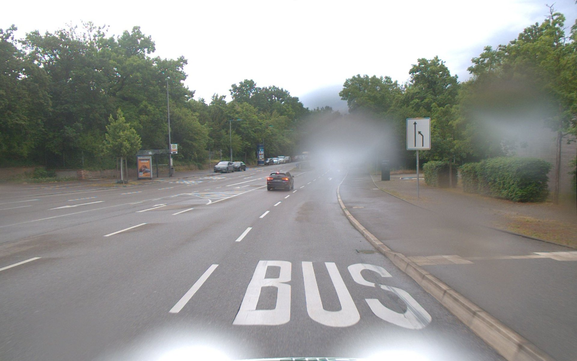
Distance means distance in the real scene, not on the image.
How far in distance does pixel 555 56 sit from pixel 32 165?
43.4m

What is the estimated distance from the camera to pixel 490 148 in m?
25.1

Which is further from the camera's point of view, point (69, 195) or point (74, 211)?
point (69, 195)

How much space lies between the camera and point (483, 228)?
1300 centimetres

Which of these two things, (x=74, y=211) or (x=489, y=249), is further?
(x=74, y=211)

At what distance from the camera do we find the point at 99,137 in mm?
47933

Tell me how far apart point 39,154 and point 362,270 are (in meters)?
45.8

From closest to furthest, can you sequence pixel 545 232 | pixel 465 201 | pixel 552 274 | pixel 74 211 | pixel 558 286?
pixel 558 286
pixel 552 274
pixel 545 232
pixel 74 211
pixel 465 201

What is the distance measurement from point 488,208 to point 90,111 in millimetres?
42374

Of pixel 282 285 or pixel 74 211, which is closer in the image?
pixel 282 285

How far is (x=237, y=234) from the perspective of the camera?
12.8 m

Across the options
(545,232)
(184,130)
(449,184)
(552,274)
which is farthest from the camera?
(184,130)

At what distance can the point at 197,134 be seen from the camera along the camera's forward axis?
239ft

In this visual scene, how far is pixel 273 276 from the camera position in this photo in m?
7.57

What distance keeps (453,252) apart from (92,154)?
4409 centimetres

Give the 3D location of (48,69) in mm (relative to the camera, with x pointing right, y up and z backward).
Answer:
(-23552, 9919, -46772)

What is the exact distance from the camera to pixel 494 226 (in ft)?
41.8

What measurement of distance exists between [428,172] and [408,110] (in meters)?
27.0

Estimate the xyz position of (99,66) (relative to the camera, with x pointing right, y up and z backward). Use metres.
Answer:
(-19.69, 10.78, -49.42)

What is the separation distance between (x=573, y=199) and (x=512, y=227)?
546cm

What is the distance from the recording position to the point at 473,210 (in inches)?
730

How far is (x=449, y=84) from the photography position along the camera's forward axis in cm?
6780

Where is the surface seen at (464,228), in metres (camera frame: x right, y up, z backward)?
(4.71, -1.33, -13.37)
